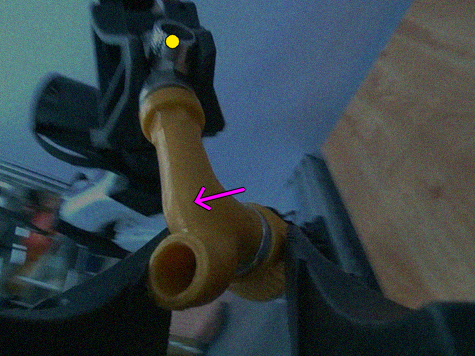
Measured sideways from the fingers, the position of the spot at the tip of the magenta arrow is 10 millimetres left.
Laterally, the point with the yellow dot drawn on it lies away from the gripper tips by 26 millimetres left.
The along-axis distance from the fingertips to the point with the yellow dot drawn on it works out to 65 millimetres.
